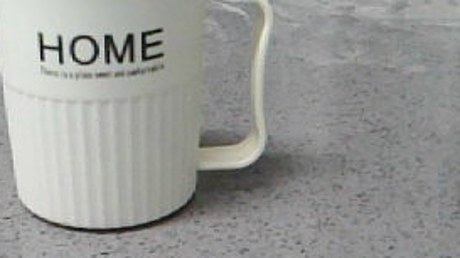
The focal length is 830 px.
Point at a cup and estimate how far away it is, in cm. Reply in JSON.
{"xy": [105, 83], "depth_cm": 29.1}
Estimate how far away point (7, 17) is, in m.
0.29
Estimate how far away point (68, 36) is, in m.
0.28
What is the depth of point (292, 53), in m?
0.52
